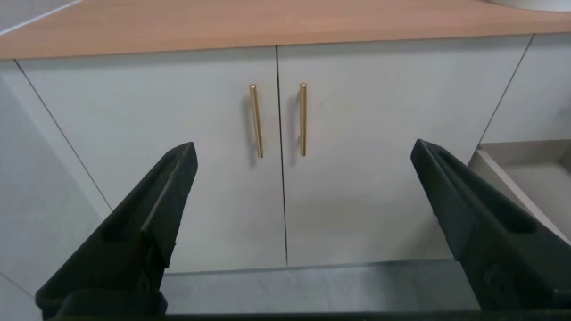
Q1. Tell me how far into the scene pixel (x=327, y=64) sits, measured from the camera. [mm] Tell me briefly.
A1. It's about 454mm away.

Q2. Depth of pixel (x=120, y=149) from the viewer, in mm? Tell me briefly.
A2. That's 535mm.

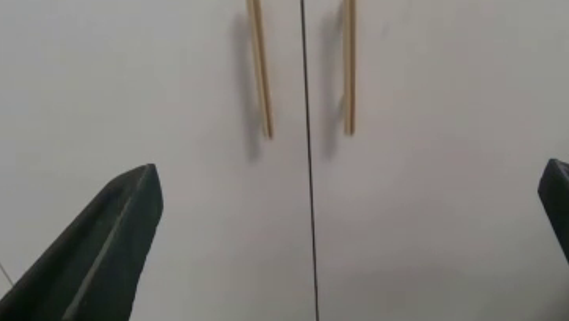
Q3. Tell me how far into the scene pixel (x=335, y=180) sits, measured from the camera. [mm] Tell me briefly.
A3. It's about 577mm away.

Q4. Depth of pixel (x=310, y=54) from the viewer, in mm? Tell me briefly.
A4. That's 482mm.

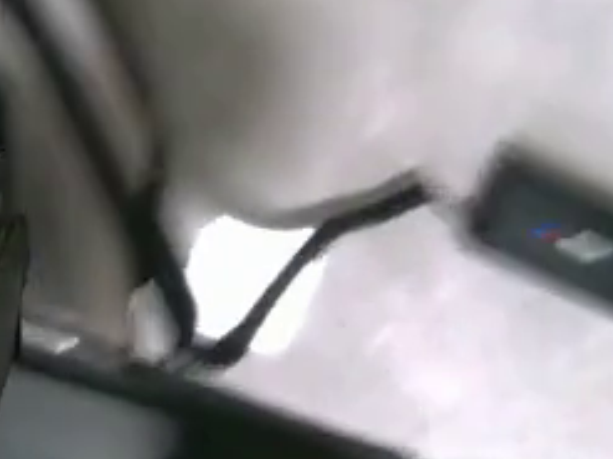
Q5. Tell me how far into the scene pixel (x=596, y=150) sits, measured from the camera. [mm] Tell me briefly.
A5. It's about 836mm away.

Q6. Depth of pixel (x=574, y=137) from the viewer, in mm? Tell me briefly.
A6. That's 826mm.

